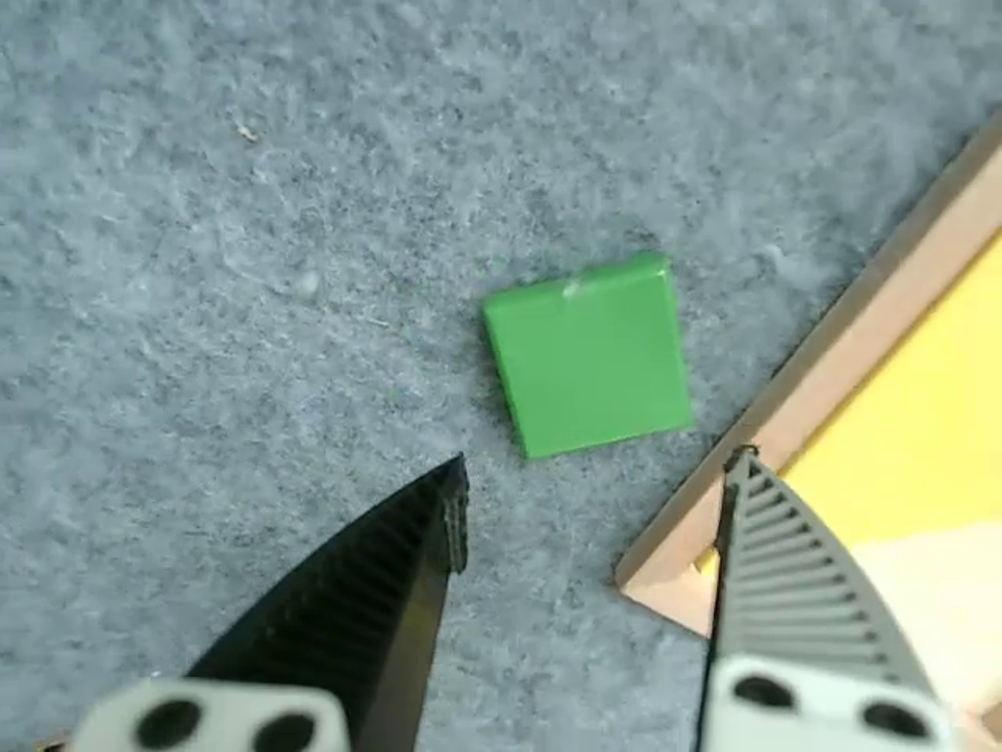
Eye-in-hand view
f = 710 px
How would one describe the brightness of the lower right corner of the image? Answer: The lower right corner is very bright and appears overexposed.
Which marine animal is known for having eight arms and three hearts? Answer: The octopus
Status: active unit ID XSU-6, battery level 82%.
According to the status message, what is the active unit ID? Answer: XSU-6
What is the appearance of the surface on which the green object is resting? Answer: The surface is a mottled blue-grey material resembling felt or carpet.
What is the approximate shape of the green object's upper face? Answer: Roughly square
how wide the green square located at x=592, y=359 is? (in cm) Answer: Around 3.6 cm across.
